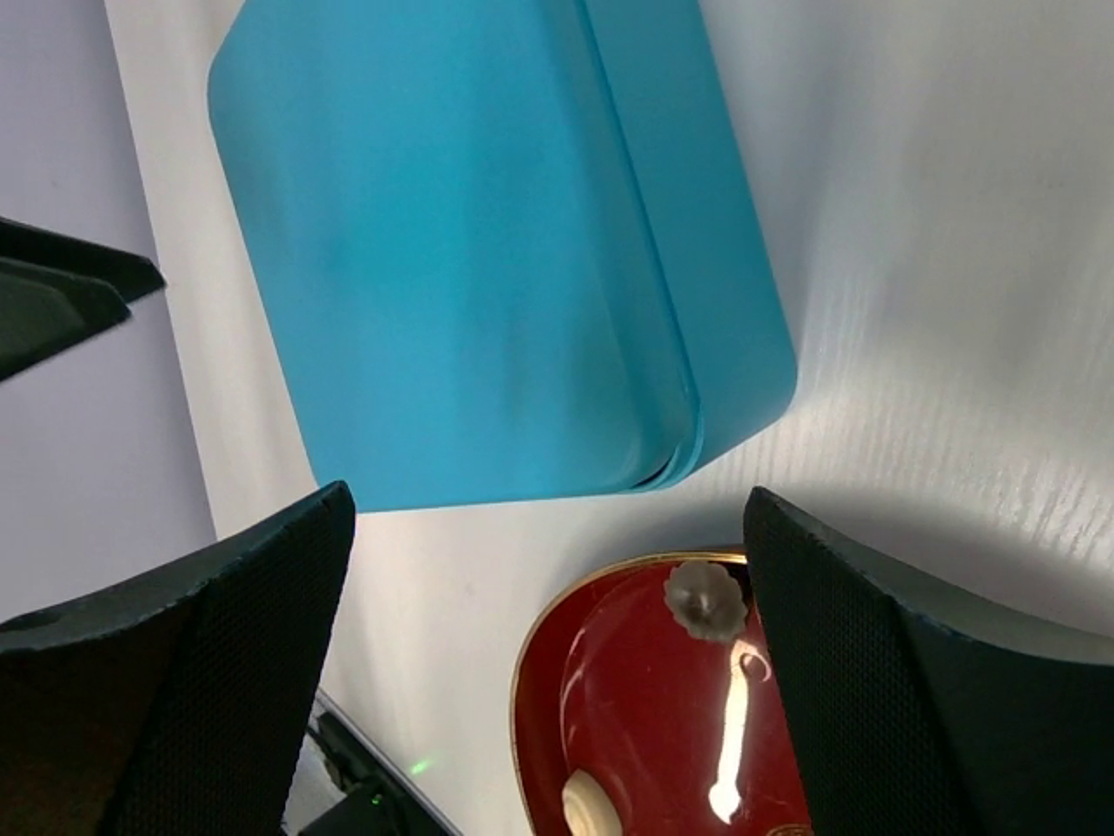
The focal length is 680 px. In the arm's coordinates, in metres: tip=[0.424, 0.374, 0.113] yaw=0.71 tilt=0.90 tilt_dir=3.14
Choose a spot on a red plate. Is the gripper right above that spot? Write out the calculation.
Red plate: pixel (636, 704)
Spot straight below the gripper: (615, 468)
Offset right in the picture ≈ -0.039 m, ignoring height (the point only appears right of the landing spot because of the viewpoint)
Offset up in the picture ≈ -0.142 m
Picture right, in the arm's axes = (cos(yaw), sin(yaw)) = (cos(0.71), sin(0.71)) = (0.758, 0.652)
Picture up, in the arm's axes = (-sin(yaw), cos(yaw)) = (-0.652, 0.758)
Move = offset right · picture right + offset up · picture up = -0.039 · (0.758, 0.652) + (-0.142) · (-0.652, 0.758) = (0.063, -0.133) m
Target = tip + move = (0.424, 0.374) + (0.063, -0.133) = (0.487, 0.241) m
Distance to move = √(0.063² + (-0.133)²) = 0.147 m
Lined up (within 0.02 m)? 0.147 ≥ 0.02, so no
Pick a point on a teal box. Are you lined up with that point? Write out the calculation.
Teal box: pixel (493, 195)
Spot straight below the gripper: (615, 468)
Offset right in the picture ≈ -0.042 m
Offset up in the picture ≈ 0.062 m
Picture right, in the arm's axes = (cos(yaw), sin(yaw)) = (cos(0.71), sin(0.71)) = (0.758, 0.652)
Picture up, in the arm's axes = (-sin(yaw), cos(yaw)) = (-0.652, 0.758)
Move = offset right · picture right + offset up · picture up = -0.042 · (0.758, 0.652) + 0.062 · (-0.652, 0.758) = (-0.072, 0.020) m
Target = tip + move = (0.424, 0.374) + (-0.072, 0.020) = (0.352, 0.394) m
Distance to move = √((-0.072)² + 0.020²) = 0.075 m
Lined up (within 0.02 m)? 0.075 ≥ 0.02, so no
